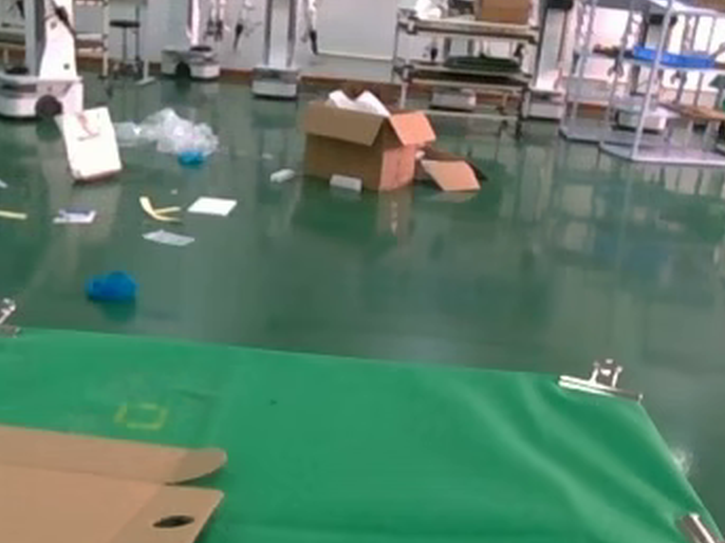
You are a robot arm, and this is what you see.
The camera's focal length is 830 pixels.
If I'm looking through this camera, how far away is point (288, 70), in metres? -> 6.61 m
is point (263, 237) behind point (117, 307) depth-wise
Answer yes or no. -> yes
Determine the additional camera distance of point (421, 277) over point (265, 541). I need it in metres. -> 2.77 m
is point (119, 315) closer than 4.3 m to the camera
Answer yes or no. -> yes
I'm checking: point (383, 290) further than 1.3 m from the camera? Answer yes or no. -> yes
